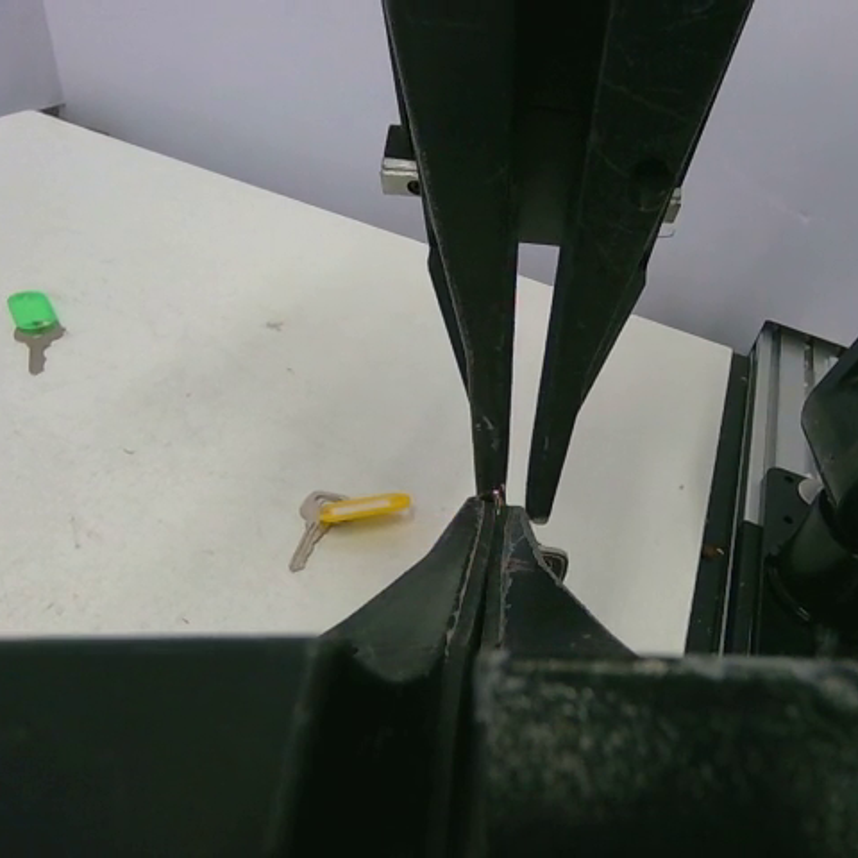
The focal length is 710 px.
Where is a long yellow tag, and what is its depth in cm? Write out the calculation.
Location: (378, 504)
Edges: (318, 515), (409, 499)
Size in the image = √((409 − 318)² + (515 − 499)²) = 92 px
Physical size ≈ 4.7 cm
Distance from the camera = focal length × physical size ÷ size in the image = 710 × 4.7 ÷ 92 = 36.3 cm
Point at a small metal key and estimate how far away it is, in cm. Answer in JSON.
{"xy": [311, 508], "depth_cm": 37.4}
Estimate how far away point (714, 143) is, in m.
0.56
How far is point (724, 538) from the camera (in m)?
0.42
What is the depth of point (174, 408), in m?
0.41
